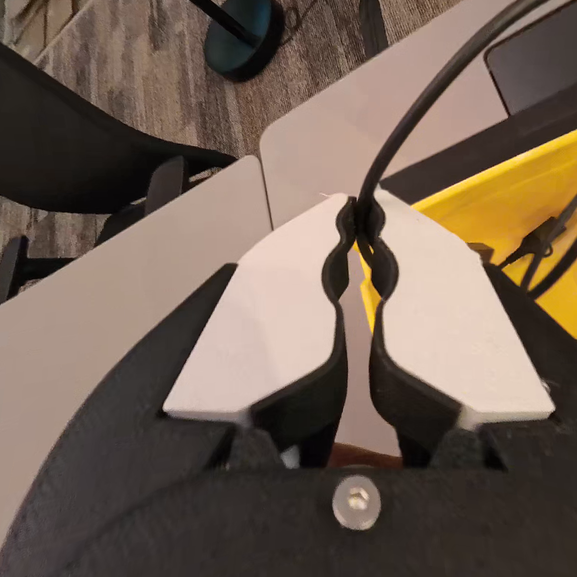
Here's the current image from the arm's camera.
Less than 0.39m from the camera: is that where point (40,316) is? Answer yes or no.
no
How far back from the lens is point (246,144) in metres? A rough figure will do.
1.5m
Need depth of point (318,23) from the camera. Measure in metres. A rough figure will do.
1.3m
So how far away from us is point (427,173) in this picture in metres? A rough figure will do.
0.3m
